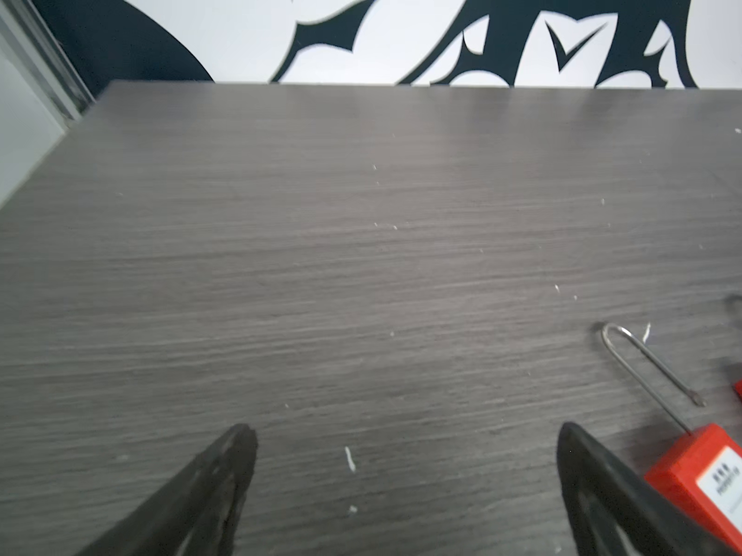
how far forward along the approach axis is the red padlock at <734, 491> relative to the finger tips
Tell me briefly. Still 0.5 inches.
To point the jaws dead-on at the red padlock at <734, 491>, how much should they move horizontally and vertically in the end effector's frame? Tell me briefly. The offset is 5.5 inches right and 1.9 inches down.
